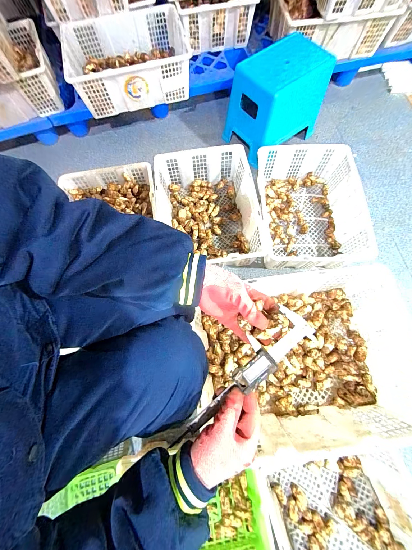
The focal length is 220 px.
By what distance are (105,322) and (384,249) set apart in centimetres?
102.6

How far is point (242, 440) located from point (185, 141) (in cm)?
119.2

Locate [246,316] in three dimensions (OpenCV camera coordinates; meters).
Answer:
(0.056, 0.058, 0.301)

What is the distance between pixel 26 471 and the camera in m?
0.182

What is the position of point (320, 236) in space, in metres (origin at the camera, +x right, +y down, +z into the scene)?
(0.457, -0.154, 0.862)

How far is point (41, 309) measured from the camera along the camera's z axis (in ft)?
1.078

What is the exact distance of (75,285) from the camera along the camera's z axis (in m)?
0.281

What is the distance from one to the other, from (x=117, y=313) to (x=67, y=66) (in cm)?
104.3

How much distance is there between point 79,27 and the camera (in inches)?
34.57

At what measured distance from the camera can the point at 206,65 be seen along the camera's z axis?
102.5 cm

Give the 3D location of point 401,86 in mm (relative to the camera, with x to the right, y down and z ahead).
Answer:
(982, -950, 1091)

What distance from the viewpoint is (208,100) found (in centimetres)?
114.5

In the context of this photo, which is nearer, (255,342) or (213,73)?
(255,342)

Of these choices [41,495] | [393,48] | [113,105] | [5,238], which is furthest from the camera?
[393,48]

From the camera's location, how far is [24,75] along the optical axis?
2.622 ft

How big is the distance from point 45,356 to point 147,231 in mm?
236

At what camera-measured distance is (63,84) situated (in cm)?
99.5

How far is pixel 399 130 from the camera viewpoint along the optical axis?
102.8cm

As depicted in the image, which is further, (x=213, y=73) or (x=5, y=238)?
(x=213, y=73)

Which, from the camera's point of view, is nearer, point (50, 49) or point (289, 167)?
point (289, 167)

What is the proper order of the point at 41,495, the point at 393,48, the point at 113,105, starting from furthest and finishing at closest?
1. the point at 393,48
2. the point at 113,105
3. the point at 41,495

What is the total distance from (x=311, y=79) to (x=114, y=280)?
1.010 metres

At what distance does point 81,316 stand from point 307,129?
3.919ft
